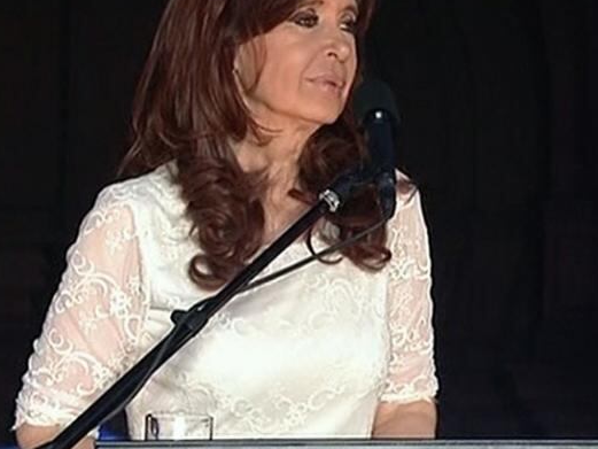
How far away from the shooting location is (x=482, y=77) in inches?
574

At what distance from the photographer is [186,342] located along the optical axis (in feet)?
16.1

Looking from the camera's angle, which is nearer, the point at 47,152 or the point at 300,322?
the point at 300,322

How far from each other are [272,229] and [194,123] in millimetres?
137

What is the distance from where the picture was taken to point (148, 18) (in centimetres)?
1461

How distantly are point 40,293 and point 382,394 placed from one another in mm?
8545

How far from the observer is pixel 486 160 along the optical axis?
47.9 ft

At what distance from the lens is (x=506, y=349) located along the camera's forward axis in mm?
14511

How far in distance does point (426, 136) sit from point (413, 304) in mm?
8903

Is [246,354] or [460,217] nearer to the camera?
[246,354]

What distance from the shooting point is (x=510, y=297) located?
14.6 metres

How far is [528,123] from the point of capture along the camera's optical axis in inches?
573

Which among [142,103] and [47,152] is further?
[47,152]

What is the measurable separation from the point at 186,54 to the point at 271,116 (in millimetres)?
107

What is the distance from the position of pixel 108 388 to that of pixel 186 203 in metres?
0.52

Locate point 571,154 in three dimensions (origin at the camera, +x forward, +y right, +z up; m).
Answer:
(14.35, 0.70, 0.18)

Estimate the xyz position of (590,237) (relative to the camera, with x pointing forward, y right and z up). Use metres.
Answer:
(14.23, 0.75, -0.03)

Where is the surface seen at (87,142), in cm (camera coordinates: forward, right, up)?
(1461, -55, 21)

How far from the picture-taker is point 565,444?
432cm

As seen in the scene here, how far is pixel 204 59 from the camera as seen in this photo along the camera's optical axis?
5.60 metres

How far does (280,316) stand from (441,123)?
9153mm
